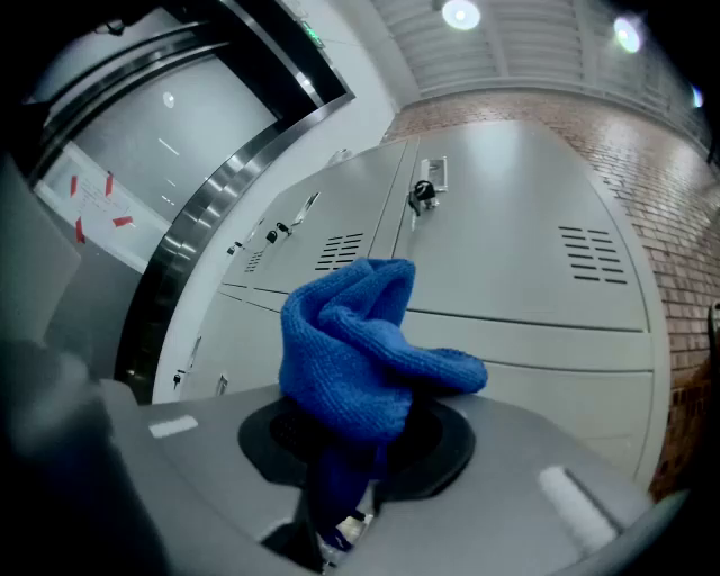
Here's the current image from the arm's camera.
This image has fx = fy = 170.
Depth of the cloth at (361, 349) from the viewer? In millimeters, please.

65 mm

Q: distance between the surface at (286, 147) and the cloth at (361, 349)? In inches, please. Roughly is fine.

43 in

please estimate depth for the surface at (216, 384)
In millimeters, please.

249 mm

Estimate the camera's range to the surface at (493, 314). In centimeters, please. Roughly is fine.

11 cm

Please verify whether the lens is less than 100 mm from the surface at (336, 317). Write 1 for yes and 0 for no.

1

